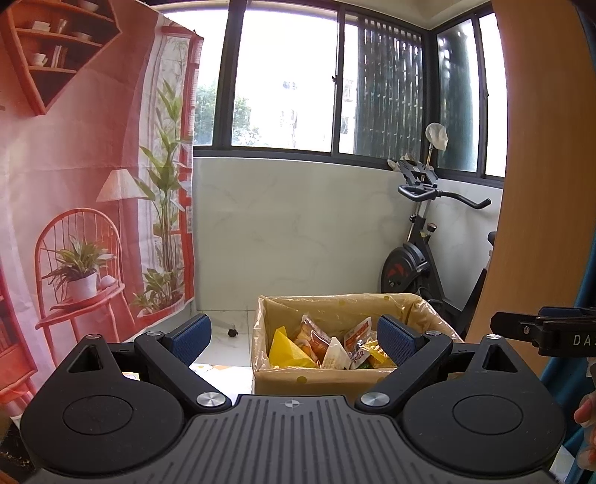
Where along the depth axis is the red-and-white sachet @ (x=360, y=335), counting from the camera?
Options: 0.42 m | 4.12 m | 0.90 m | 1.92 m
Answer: 0.42 m
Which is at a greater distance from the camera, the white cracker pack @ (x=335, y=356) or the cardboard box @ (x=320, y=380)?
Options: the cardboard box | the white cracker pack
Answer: the white cracker pack
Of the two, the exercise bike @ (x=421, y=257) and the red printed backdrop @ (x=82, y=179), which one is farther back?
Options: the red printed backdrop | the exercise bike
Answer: the exercise bike
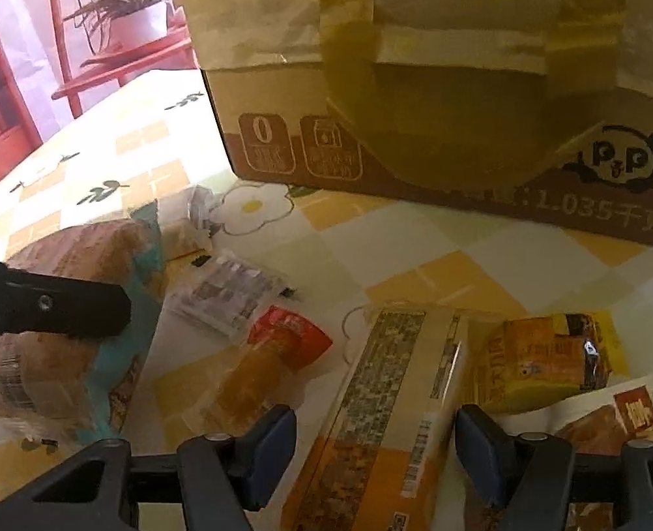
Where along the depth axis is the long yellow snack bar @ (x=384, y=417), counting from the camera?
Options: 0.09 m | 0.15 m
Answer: 0.15 m
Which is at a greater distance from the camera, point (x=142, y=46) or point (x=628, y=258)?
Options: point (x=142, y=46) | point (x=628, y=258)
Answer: point (x=142, y=46)
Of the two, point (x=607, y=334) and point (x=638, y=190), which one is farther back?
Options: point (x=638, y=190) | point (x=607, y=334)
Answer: point (x=638, y=190)
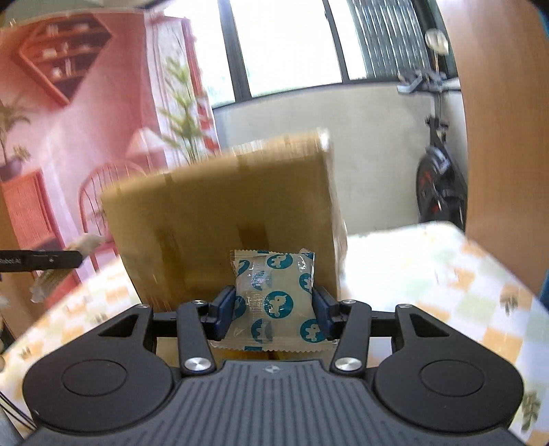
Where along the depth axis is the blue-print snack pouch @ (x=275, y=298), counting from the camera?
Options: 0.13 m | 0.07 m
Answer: 0.13 m
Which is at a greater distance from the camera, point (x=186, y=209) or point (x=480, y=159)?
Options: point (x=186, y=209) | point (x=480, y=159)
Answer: point (x=480, y=159)
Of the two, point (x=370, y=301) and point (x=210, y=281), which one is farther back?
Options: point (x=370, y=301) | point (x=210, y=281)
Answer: point (x=370, y=301)
